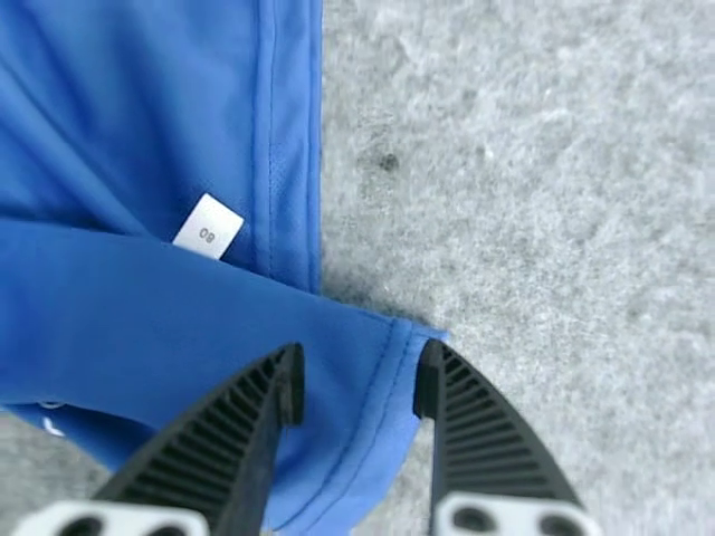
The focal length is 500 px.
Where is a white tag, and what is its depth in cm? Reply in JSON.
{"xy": [209, 227], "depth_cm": 16.5}
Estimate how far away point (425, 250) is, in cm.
16.3
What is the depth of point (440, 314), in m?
0.16
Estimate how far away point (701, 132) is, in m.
0.16
